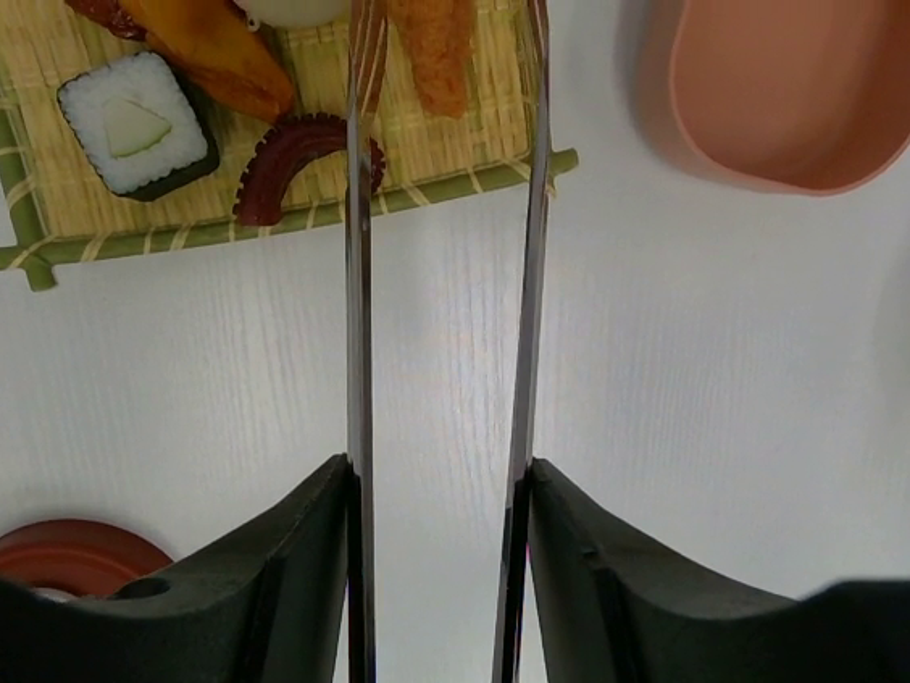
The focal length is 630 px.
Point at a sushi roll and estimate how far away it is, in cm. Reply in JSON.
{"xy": [137, 128], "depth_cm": 22.0}
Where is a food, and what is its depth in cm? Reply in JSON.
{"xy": [299, 141], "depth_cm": 23.5}
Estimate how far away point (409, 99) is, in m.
0.247
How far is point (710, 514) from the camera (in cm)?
32.3
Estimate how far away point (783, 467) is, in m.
0.319
